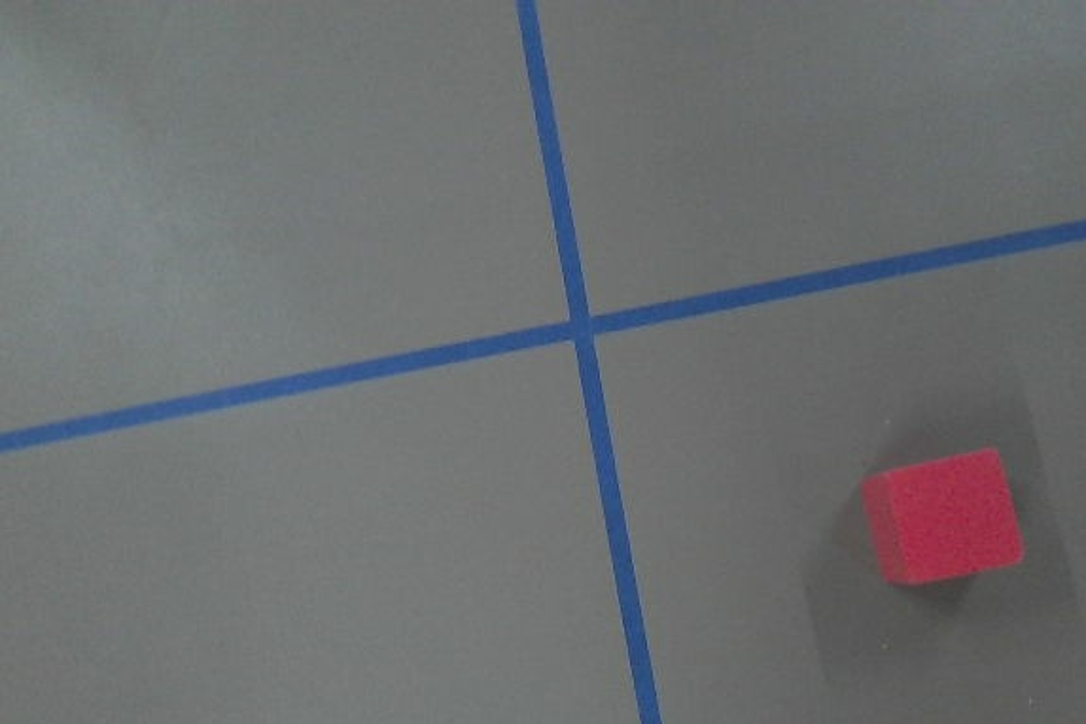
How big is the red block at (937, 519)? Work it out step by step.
Actual span: about 6.5 cm
Endpoints: (873, 534), (1013, 503)
Span in the image = sqrt((1013 - 873)^2 + (534 - 503)^2) = 143 px
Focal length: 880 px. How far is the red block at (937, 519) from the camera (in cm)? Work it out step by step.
Distance = focal length * actual span / span in the image = 880 * 6.5 / 143 = 40.0 cm
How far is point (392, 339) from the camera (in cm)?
44.9
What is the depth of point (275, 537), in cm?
44.5
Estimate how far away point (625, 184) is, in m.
0.447
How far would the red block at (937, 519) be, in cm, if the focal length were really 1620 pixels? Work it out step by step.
Distance = focal length * actual span / span in the image = 1620 * 6.5 / 143 = 73.6 cm
